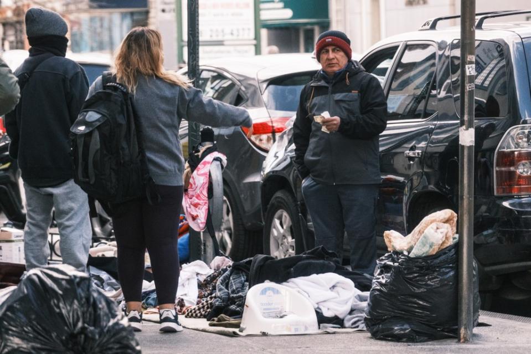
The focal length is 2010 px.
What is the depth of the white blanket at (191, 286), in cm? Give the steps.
Edges: (200, 260), (177, 302)
Physical size ≈ 30.9 cm
Size in pixels = √((200 − 177)² + (302 − 260)²) = 48 px
Depth = focal length × physical size ÷ size in pixels = 2010 × 30.9 ÷ 48 = 1293.9 cm
